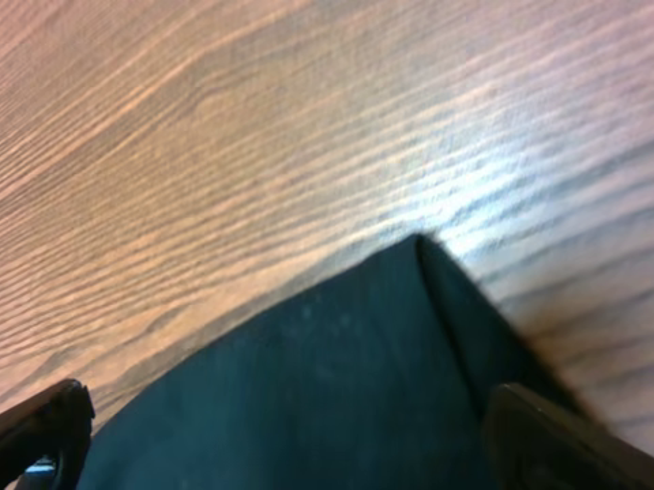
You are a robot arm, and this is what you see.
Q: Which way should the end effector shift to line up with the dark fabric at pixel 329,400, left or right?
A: right
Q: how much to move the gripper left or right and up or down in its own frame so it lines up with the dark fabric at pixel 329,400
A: right: 0.015 m; down: 0.045 m
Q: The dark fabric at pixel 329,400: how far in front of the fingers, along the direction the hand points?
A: 0.048 m
